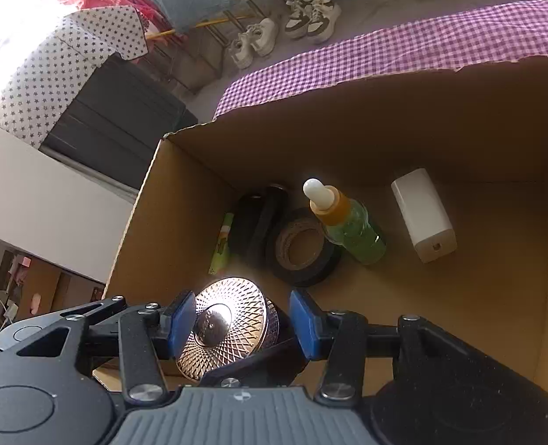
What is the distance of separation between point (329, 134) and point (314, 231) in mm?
90

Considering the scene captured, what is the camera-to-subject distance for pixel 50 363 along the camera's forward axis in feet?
0.183

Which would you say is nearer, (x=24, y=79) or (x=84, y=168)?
(x=24, y=79)

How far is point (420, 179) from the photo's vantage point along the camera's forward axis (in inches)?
7.65

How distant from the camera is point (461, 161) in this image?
0.189 m

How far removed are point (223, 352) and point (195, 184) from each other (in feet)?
0.646

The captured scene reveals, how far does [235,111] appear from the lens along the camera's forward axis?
0.718ft

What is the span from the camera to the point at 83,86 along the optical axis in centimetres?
87.0

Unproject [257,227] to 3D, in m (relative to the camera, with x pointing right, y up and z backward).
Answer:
(-0.015, -0.005, -0.297)

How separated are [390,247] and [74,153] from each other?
100.0cm

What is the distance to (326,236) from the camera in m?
0.256

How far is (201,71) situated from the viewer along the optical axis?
1.457 meters

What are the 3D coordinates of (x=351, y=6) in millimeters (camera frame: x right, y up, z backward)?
(335, 867, -1103)

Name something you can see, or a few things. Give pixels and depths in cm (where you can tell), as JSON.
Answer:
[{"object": "box", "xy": [377, 116], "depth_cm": 17.8}, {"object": "jar", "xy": [228, 330]}]

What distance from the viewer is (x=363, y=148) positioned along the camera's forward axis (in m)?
0.212

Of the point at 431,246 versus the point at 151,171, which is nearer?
the point at 431,246

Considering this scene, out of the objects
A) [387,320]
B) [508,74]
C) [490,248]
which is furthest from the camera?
[387,320]

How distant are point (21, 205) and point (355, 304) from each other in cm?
86.9
